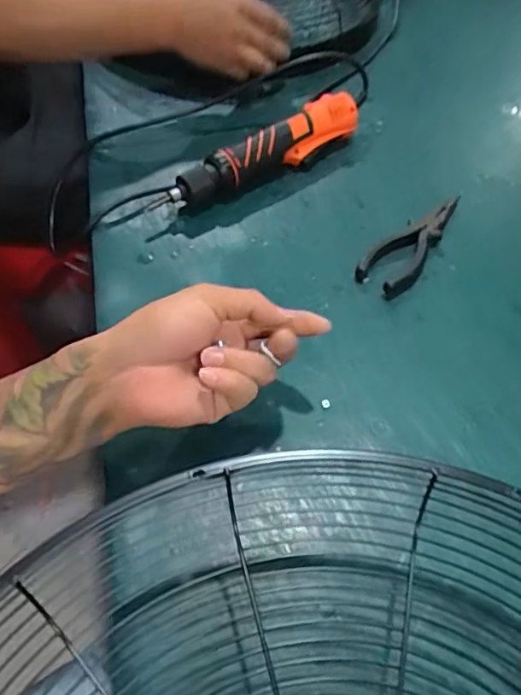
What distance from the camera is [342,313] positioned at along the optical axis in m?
0.486

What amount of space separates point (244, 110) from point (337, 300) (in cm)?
31.0

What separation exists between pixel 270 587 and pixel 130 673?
0.307 ft

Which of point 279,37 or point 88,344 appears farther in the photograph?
point 279,37

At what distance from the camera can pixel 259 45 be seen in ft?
2.125

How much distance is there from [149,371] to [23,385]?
0.074 meters

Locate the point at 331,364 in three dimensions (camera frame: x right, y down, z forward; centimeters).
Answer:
(5.9, 1.4, 45.6)

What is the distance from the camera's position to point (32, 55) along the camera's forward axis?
0.668 meters

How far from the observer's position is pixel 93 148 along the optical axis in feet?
1.970

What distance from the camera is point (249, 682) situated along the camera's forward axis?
0.318m

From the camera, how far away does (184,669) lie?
1.053 ft

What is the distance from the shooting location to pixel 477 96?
594 mm

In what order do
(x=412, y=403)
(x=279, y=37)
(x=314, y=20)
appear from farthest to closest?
(x=314, y=20) → (x=279, y=37) → (x=412, y=403)

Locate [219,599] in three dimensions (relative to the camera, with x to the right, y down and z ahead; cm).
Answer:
(-2.5, 15.7, 34.4)

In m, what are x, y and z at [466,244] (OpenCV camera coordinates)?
(0.202, -0.101, 0.542)

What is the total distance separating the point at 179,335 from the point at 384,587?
0.675ft

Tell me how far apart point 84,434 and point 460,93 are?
534 millimetres

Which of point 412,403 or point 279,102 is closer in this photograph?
point 412,403

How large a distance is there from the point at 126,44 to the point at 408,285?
517 mm

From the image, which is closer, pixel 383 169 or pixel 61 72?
pixel 383 169

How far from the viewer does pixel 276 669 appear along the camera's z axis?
32.2cm

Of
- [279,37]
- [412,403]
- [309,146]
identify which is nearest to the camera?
[412,403]

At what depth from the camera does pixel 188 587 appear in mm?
346
